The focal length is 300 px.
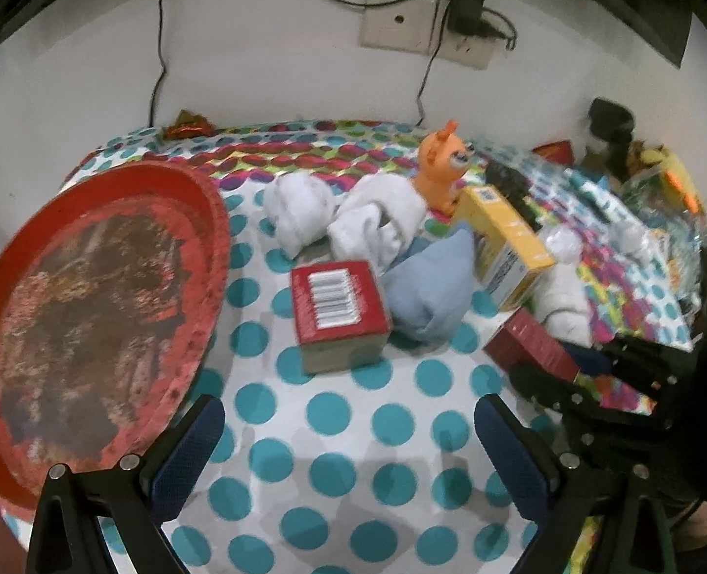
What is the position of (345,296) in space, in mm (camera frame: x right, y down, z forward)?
(-4, 5, 148)

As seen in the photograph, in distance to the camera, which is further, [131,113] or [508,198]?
[131,113]

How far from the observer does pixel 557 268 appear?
0.634 ft

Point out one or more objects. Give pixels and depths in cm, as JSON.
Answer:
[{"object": "orange toy animal", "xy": [445, 169], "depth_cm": 22.6}, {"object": "tray", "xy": [92, 311], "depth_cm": 17.1}, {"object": "yellow box", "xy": [506, 245], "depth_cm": 18.3}, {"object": "barcode", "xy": [339, 311], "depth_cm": 14.3}]

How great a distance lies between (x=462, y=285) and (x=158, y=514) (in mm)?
173

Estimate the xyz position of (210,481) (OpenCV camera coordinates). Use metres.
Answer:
(-0.076, 0.102, 0.122)

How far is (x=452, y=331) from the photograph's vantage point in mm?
164

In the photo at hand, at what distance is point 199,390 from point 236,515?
7.5cm

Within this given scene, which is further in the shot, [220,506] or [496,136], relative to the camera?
[496,136]

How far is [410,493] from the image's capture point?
130mm

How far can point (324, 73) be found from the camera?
1.031ft

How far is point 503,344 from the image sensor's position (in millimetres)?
167

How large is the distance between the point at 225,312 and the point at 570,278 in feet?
0.83

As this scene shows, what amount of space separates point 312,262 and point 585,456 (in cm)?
20.8

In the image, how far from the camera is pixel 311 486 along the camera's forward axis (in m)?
0.13

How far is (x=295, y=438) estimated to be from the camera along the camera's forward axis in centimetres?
14.4

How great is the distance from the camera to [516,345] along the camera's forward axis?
6.23 inches

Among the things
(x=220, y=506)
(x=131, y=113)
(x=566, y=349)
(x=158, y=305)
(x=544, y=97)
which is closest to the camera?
(x=220, y=506)
